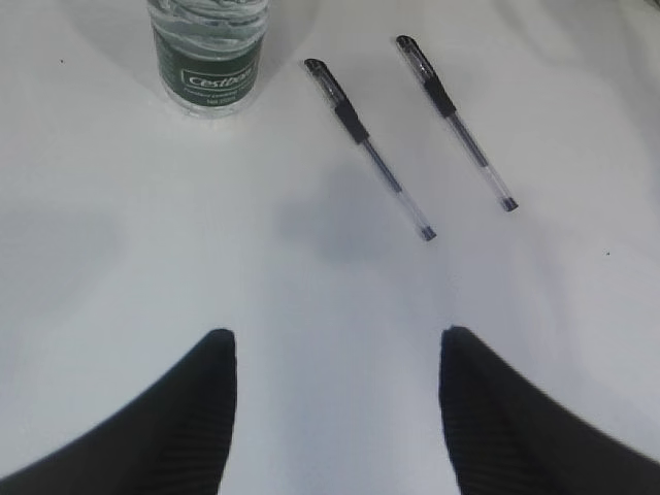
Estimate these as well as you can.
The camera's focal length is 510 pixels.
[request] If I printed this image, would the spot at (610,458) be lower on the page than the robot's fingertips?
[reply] yes
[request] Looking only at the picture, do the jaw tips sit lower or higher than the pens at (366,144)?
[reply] lower
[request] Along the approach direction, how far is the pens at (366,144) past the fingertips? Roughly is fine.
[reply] 25 cm
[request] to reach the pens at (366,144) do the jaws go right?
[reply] yes
